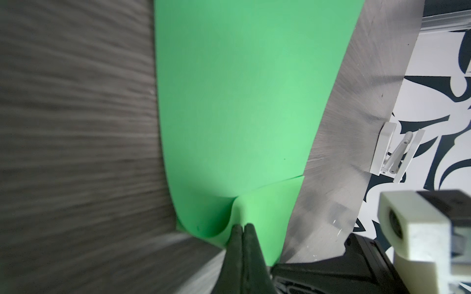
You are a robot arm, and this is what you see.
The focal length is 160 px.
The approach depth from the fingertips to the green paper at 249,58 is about 1.0 centimeters.
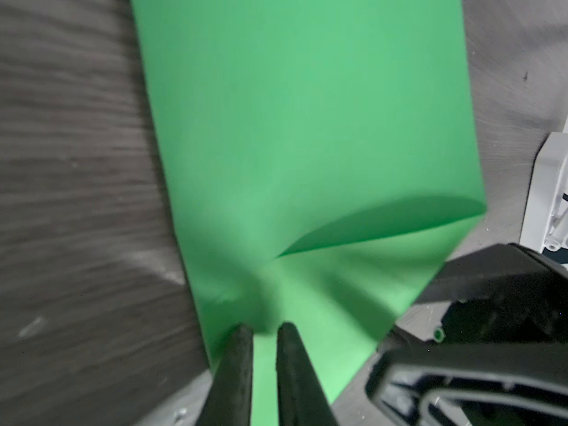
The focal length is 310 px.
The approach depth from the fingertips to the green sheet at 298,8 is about 1.9 centimeters.
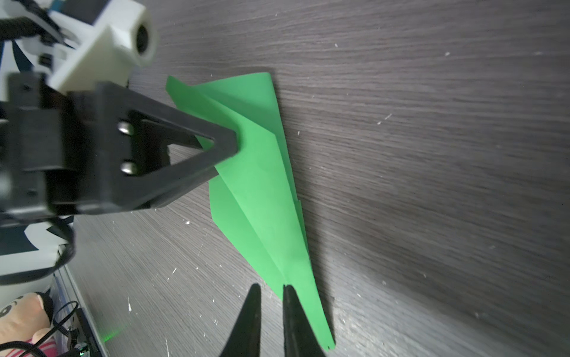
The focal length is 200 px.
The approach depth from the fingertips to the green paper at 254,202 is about 5.8 centimeters.
